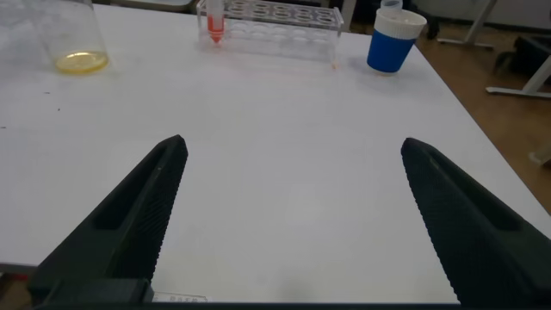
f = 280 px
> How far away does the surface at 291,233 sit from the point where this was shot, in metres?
The depth is 0.350 metres.
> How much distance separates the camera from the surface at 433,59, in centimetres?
That's 240.9 centimetres.
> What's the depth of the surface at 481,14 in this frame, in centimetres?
I'd estimate 254.3 centimetres.
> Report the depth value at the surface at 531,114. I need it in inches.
Estimated at 74.6 inches.
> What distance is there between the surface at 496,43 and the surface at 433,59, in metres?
About 1.106 metres, straight-line.
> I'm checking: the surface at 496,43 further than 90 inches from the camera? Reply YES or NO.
YES
